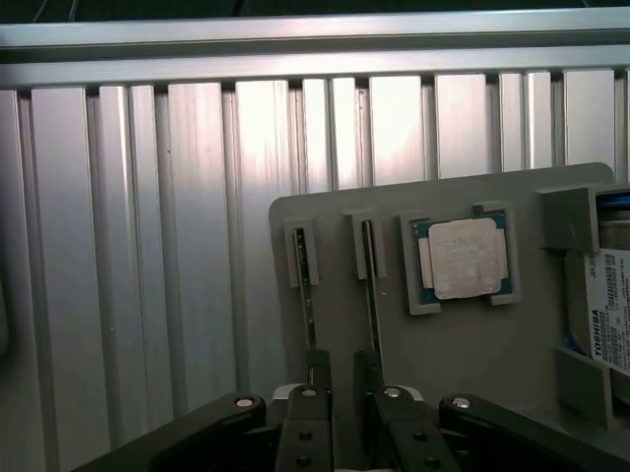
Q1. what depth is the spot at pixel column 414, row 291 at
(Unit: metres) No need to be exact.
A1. It's roughly 0.22 metres from the lens.

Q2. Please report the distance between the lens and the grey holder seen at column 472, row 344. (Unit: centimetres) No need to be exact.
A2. The camera is 23 centimetres from the grey holder seen at column 472, row 344.

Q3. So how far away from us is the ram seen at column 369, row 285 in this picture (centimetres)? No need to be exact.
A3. 21 centimetres, roughly.

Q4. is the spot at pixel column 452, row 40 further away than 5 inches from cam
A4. yes

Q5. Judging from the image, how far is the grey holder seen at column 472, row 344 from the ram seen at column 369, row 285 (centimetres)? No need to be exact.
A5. Around 8 centimetres.

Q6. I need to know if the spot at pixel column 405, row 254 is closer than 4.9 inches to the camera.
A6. no

